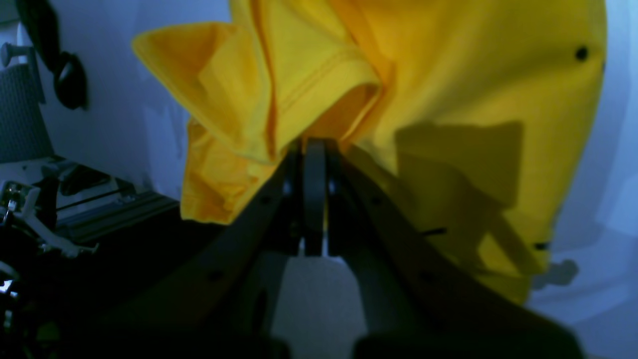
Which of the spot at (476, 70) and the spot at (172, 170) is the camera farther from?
spot at (172, 170)
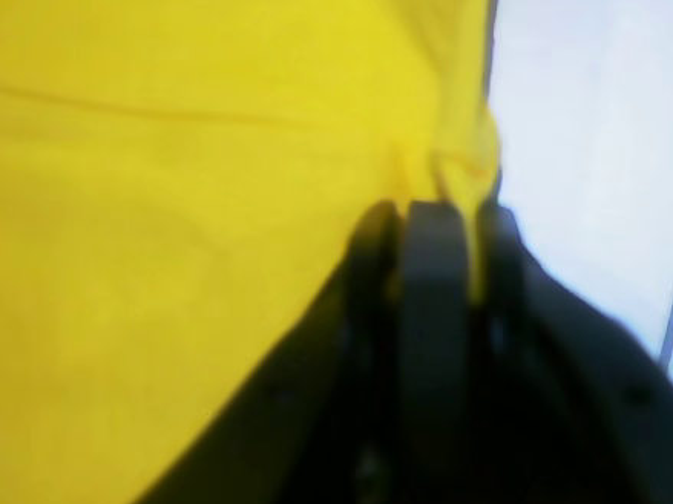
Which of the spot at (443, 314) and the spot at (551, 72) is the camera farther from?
spot at (551, 72)
